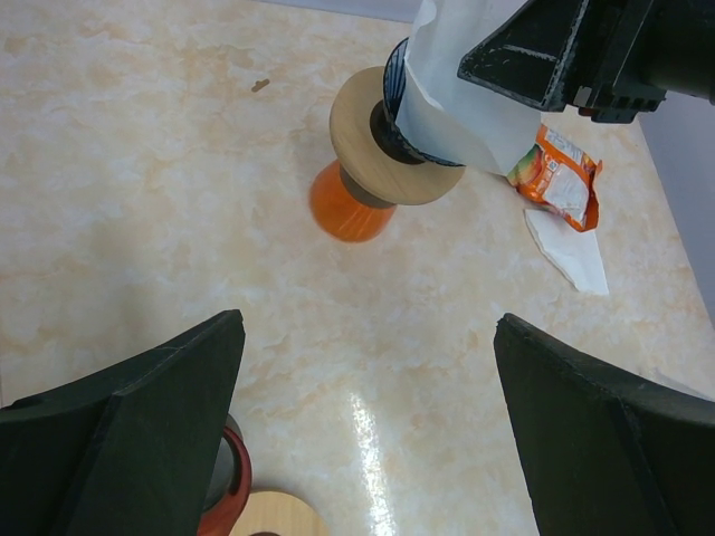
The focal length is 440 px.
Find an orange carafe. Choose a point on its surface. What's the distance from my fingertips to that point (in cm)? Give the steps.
Where the fingertips would meet: at (366, 324), depth ≈ 14.9 cm
Orange carafe: at (349, 212), depth ≈ 41.4 cm
Forward = object depth − fingertip depth = 41.4 − 14.9 = 26.5 cm
Right of the fingertips ≈ -1.4 cm
Down from the fingertips ≈ -7.2 cm
Total distance = √(forward² + right² + down²) = √(26.5² + (-1.4)² + (-7.2)²) = 27.5 cm
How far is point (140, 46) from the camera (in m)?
0.44
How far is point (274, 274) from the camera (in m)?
0.42
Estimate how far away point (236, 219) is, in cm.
42.5
